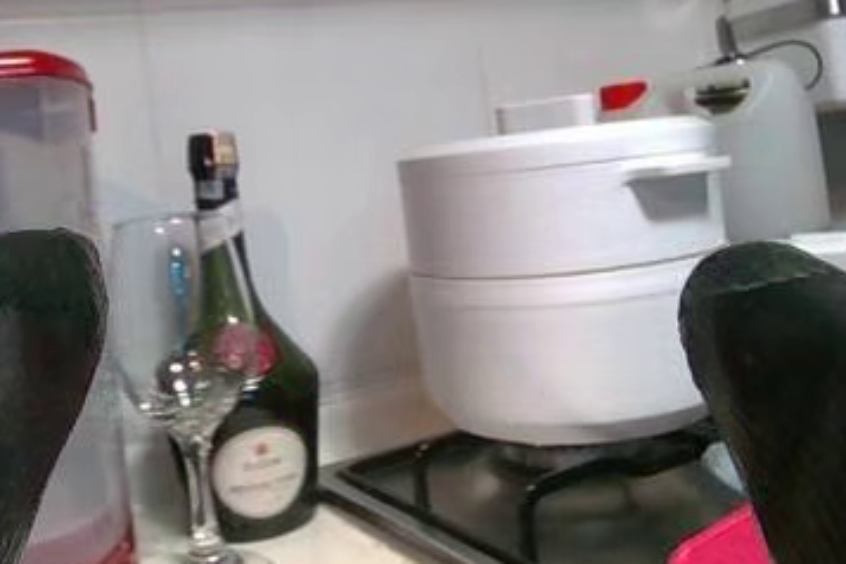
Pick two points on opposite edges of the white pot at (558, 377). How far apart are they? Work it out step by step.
Actual size ≈ 9.1 cm
Edges: (553, 279), (563, 444)
Size in pixels = sqrt((563 - 553)^2 + (444 - 279)^2) = 165 px
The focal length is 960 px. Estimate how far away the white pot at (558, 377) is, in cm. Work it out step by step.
Depth = focal length * actual size / size in pixels = 960 * 9.1 / 165 = 52.9 cm
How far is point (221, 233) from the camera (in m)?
0.597
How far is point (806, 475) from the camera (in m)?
0.079
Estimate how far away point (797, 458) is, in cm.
8.0
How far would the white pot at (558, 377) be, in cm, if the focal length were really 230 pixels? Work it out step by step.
Depth = focal length * actual size / size in pixels = 230 * 9.1 / 165 = 12.7 cm
